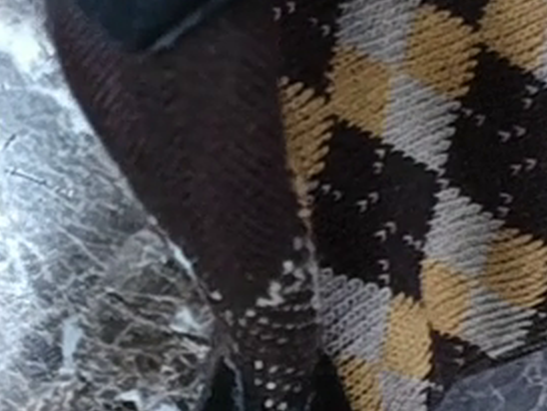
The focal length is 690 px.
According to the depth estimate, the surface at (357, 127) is 0.11 m from the camera.
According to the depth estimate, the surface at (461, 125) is 0.11 m from the camera.
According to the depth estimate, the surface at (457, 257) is 0.11 m from the camera.
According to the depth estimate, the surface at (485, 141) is 0.11 m from the camera.
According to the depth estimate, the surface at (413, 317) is 0.11 m from the camera.
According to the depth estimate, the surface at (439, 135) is 0.11 m from the camera.
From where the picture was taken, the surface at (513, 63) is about 0.11 m away.
